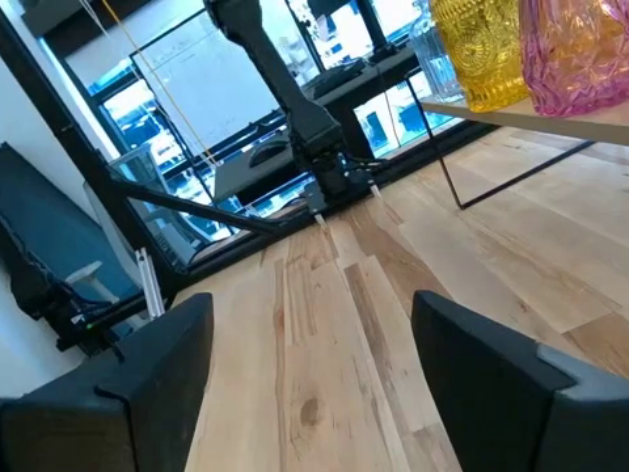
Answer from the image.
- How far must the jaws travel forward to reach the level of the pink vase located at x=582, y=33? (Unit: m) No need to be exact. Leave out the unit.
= 0.15
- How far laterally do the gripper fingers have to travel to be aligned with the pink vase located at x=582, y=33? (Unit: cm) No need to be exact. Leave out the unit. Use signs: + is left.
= -15
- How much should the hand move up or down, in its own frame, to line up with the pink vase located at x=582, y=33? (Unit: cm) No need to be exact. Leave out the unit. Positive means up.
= 8
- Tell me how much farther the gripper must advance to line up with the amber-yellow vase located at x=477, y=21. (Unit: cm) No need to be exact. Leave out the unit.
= 25
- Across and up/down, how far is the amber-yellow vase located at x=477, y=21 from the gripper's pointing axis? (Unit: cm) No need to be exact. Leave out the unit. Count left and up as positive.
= [-14, 9]
